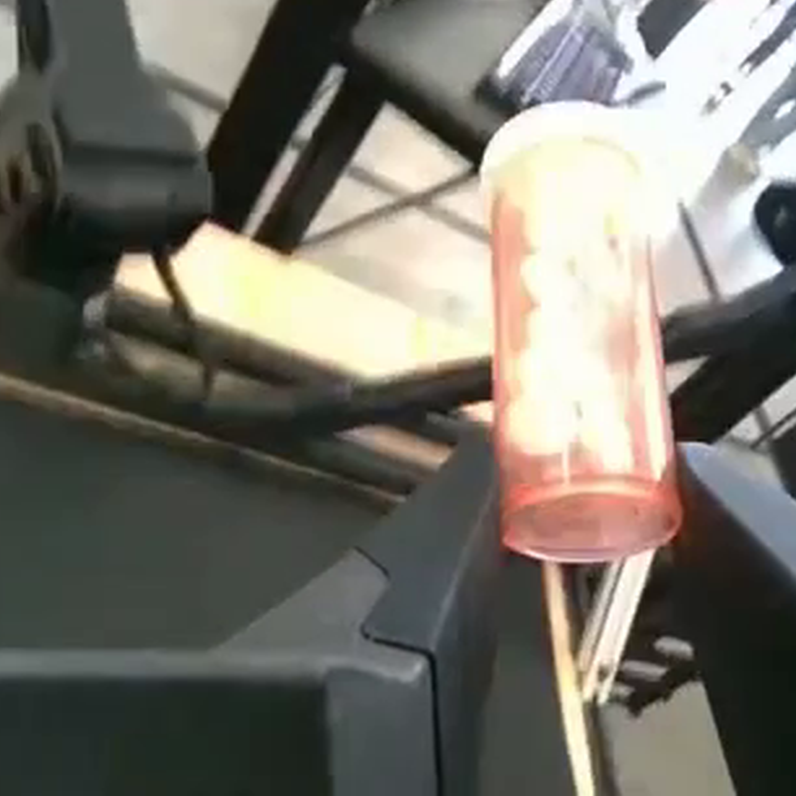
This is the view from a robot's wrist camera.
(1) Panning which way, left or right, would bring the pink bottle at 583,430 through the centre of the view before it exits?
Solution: right
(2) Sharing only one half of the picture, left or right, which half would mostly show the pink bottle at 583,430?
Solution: right
